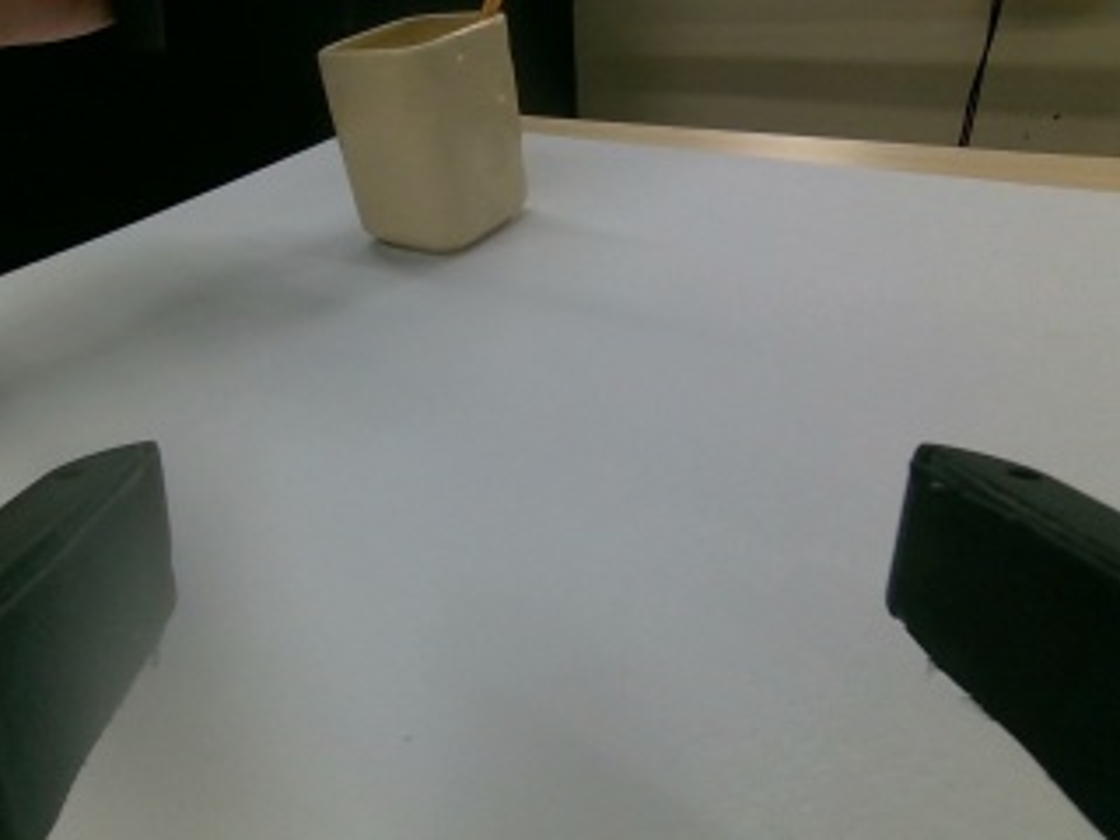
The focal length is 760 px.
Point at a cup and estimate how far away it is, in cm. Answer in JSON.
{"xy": [428, 134], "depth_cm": 38.5}
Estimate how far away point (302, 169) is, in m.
0.629
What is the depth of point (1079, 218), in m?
0.336
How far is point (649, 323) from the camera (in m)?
0.331
